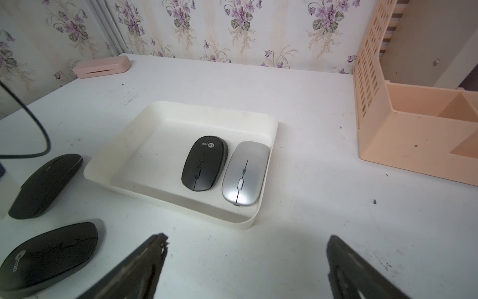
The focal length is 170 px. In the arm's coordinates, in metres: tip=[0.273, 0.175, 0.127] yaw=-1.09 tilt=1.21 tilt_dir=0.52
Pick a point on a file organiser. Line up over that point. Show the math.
File organiser: pixel (375, 129)
Spot straight below the gripper: (250, 278)
Error right in the image ≈ 0.180 m
Error up in the image ≈ 0.150 m
Image right, in the arm's axes = (cos(yaw), sin(yaw)) = (cos(-1.09), sin(-1.09)) = (0.462, -0.887)
Image up, in the arm's axes = (-sin(yaw), cos(yaw)) = (0.887, 0.462)
Move = error right × image right + error up × image up = 0.180 × (0.462, -0.887) + 0.150 × (0.887, 0.462) = (0.216, -0.090) m
New position = tip + move = (0.273, 0.175) + (0.216, -0.090) = (0.489, 0.085) m
Distance to move = √(0.216² + (-0.090)²) = 0.234 m
Lined up to begin with (within 0.02 m)? 0.234 ≥ 0.02, so no
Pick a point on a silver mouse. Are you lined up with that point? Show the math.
Silver mouse: pixel (245, 173)
Spot straight below the gripper: (250, 278)
Error right in the image ≈ -0.003 m
Error up in the image ≈ 0.115 m
Image right, in the arm's axes = (cos(yaw), sin(yaw)) = (cos(-1.09), sin(-1.09)) = (0.462, -0.887)
Image up, in the arm's axes = (-sin(yaw), cos(yaw)) = (0.887, 0.462)
Move = error right × image right + error up × image up = -0.003 × (0.462, -0.887) + 0.115 × (0.887, 0.462) = (0.101, 0.056) m
New position = tip + move = (0.273, 0.175) + (0.101, 0.056) = (0.374, 0.231) m
Distance to move = √(0.101² + 0.056²) = 0.115 m
Lined up (within 0.02 m)? 0.115 ≥ 0.02, so no
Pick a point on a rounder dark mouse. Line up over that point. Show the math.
Rounder dark mouse: pixel (48, 255)
Spot straight below the gripper: (250, 278)
Error right in the image ≈ -0.227 m
Error up in the image ≈ 0.016 m
Image right, in the arm's axes = (cos(yaw), sin(yaw)) = (cos(-1.09), sin(-1.09)) = (0.462, -0.887)
Image up, in the arm's axes = (-sin(yaw), cos(yaw)) = (0.887, 0.462)
Move = error right × image right + error up × image up = -0.227 × (0.462, -0.887) + 0.016 × (0.887, 0.462) = (-0.091, 0.209) m
New position = tip + move = (0.273, 0.175) + (-0.091, 0.209) = (0.182, 0.384) m
Distance to move = √((-0.091)² + 0.209²) = 0.228 m
Lined up to begin with (within 0.02 m)? 0.228 ≥ 0.02, so no
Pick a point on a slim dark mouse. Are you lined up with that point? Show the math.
Slim dark mouse: pixel (46, 184)
Spot straight below the gripper: (250, 278)
Error right in the image ≈ -0.320 m
Error up in the image ≈ 0.109 m
Image right, in the arm's axes = (cos(yaw), sin(yaw)) = (cos(-1.09), sin(-1.09)) = (0.462, -0.887)
Image up, in the arm's axes = (-sin(yaw), cos(yaw)) = (0.887, 0.462)
Move = error right × image right + error up × image up = -0.320 × (0.462, -0.887) + 0.109 × (0.887, 0.462) = (-0.051, 0.334) m
New position = tip + move = (0.273, 0.175) + (-0.051, 0.334) = (0.222, 0.509) m
Distance to move = √((-0.051)² + 0.334²) = 0.338 m
Lined up (within 0.02 m)? 0.338 ≥ 0.02, so no
